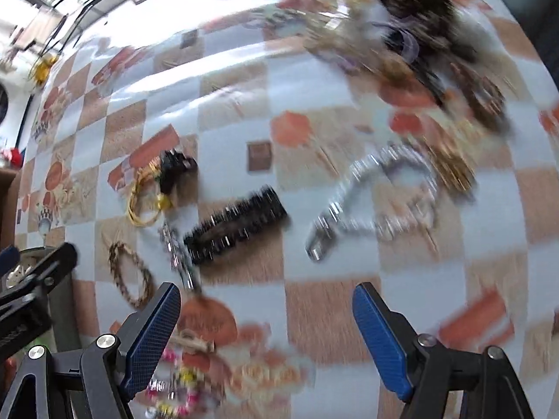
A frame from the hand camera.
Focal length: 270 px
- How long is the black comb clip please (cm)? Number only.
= 8.0
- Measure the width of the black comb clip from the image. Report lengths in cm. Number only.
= 2.8
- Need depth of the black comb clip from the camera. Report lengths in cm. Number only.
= 19.1
